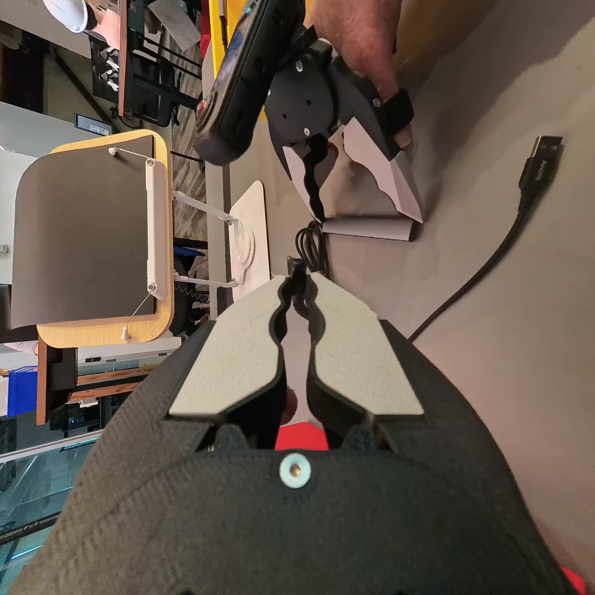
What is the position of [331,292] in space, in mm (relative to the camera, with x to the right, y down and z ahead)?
(15, -2, 109)

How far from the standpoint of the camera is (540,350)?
16.2 centimetres

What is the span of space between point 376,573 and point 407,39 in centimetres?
35.5

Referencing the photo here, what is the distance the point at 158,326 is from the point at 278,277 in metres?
0.322

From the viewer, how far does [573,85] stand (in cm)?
15.0

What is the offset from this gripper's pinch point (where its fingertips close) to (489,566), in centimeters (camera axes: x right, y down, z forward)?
(2.9, 5.2, -10.4)

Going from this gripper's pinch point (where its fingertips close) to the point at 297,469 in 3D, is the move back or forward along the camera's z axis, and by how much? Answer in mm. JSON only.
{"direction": "back", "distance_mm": 92}

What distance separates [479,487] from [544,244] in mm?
180

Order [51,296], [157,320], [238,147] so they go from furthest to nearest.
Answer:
[51,296]
[157,320]
[238,147]

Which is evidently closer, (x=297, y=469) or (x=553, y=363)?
(x=297, y=469)

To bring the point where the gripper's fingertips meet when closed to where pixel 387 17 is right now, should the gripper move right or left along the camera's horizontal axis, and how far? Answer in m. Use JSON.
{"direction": "right", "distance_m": 0.059}

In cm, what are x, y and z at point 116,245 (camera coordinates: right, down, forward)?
(-27.7, -8.0, 38.4)

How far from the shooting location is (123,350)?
3422 mm

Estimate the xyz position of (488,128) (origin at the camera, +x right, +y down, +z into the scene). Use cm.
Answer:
(14.0, -12.4, 18.4)

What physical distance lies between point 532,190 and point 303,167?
0.581 feet

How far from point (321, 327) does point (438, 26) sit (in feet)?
0.948

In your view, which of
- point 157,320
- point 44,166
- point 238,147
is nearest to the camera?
point 238,147

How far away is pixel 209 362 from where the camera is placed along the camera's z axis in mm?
77

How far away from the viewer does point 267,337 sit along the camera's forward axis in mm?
86

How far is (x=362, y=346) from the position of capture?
8.2 cm

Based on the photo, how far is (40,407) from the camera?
1.224 meters

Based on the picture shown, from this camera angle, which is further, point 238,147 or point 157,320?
point 157,320

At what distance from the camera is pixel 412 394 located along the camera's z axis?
0.067 meters

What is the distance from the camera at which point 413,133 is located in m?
0.229

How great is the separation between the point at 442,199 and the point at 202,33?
312.1cm

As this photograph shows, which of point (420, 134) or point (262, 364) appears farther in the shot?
point (420, 134)

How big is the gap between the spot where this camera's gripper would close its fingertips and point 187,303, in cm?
175.9
